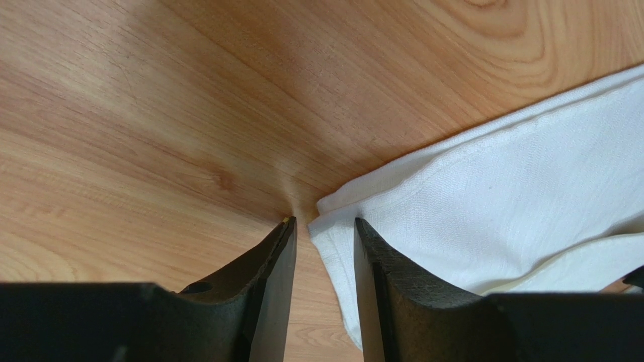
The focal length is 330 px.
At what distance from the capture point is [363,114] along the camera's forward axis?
129 millimetres

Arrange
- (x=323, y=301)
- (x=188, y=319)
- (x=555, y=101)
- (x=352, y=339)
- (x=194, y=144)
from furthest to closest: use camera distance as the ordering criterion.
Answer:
(x=352, y=339), (x=323, y=301), (x=555, y=101), (x=194, y=144), (x=188, y=319)

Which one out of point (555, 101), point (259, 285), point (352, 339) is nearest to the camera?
point (259, 285)

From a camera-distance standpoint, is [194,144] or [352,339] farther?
[352,339]

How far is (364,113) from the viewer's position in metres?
0.129

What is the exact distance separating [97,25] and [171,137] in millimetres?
37

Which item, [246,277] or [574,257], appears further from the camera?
[574,257]

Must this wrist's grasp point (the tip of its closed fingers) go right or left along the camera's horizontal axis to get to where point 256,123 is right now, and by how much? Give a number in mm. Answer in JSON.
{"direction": "left", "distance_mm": 24}

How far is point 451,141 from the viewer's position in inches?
5.90

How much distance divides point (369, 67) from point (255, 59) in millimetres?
41

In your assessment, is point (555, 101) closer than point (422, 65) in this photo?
No

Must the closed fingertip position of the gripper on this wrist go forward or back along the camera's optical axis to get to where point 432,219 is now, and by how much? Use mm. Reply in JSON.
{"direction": "forward", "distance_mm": 31}

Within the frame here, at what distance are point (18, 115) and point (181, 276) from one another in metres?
0.090

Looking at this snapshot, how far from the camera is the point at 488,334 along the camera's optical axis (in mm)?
32

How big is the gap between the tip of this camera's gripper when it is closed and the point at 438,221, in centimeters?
7.3

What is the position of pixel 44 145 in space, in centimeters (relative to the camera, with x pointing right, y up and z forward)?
(-8.6, 1.2, 9.9)

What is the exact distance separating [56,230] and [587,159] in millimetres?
270

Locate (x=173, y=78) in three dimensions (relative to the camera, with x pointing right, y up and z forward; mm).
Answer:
(-47, 32, 99)

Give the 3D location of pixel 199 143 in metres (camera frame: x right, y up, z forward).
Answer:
(-0.045, 0.014, 0.115)

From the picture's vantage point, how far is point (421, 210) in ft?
0.564

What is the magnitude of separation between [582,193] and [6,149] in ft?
0.981

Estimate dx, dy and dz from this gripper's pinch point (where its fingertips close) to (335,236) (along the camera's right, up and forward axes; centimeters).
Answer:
(0.5, -0.7, 1.6)

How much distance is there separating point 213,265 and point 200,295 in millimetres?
96

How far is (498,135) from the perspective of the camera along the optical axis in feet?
0.510

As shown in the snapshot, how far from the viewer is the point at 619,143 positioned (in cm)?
19.5

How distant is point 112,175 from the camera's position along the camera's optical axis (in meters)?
0.112

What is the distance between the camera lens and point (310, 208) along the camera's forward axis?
0.499ft
